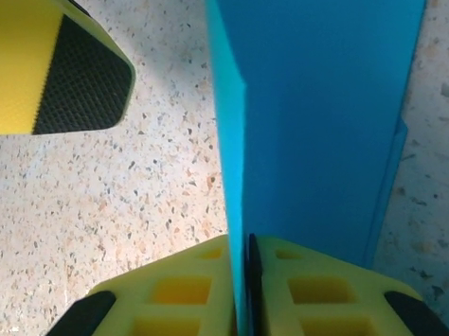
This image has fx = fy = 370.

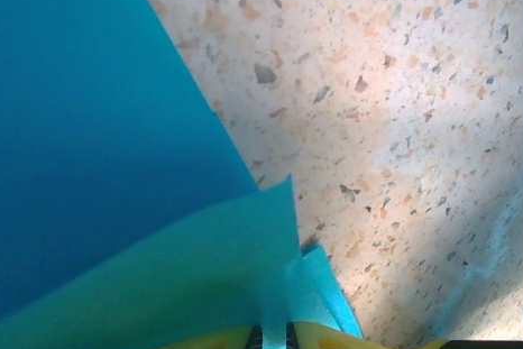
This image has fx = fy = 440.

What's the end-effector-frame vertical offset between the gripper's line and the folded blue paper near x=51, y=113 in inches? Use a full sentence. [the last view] To line the gripper up with the folded blue paper near x=51, y=113 in its own frame, it must move 2.2 inches up.
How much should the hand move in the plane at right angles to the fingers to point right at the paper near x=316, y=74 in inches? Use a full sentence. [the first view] The in-plane displacement between the gripper axis and the paper near x=316, y=74 amounts to 0.8 inches right and 1.4 inches up.
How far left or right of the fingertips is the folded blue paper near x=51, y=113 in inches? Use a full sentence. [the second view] In the left-right direction, the folded blue paper near x=51, y=113 is displaced from the claw by 1.0 inches left.
